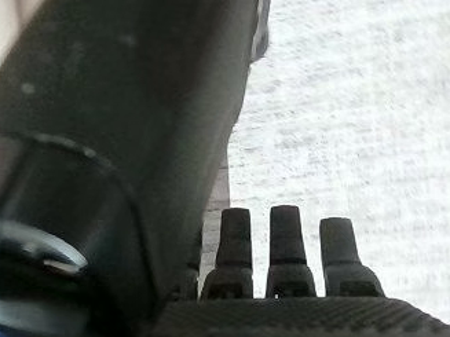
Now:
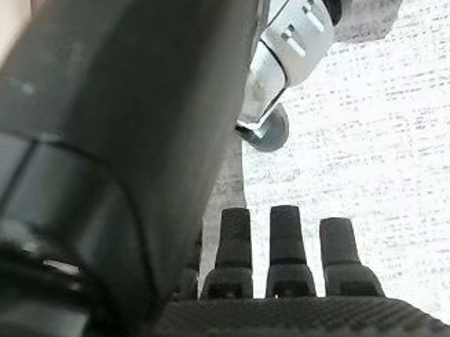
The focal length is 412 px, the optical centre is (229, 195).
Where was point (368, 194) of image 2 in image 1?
[342, 107]
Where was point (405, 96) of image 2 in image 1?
[385, 8]
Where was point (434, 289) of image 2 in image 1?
[396, 197]
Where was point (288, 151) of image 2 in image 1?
[268, 63]
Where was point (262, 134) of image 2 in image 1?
hidden
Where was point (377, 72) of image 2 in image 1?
out of view
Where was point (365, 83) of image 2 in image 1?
out of view
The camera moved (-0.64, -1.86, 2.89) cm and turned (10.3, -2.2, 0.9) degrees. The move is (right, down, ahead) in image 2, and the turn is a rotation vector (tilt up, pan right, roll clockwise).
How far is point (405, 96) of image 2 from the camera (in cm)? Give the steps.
In image 1: (385, 8)
Lens distortion: small
Without the rotation = (385, 8) rotated by (-10.3, 2.2, -0.9) degrees = (391, 87)
Disparity in x = 391 - 405 = -14 px
Pixels from centre = 391 - 229 = 162 px
Depth = (focal length * move right - pixels from centre * move ahead) / disparity = (412 * (-0.64) - 162 * 2.89) / (-14) = (-263.68 - 468.18) / (-14) = -731.86 / (-14) = 52.3 cm
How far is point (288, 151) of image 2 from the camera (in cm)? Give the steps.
In image 1: (268, 63)
Lens distortion: small
Without the rotation = (268, 63) rotated by (-10.3, 2.2, -0.9) degrees = (281, 140)
Disparity in y = 140 - 151 = -11 px
Pixels from centre = 140 - 195 = -55 px
Depth = (focal length * move down - pixels from centre * move ahead) / disparity = (412 * (-1.86) - (-55) * 2.89) / (-11) = (-766.32 - (-158.95)) / (-11) = -607.37 / (-11) = 55.2 cm
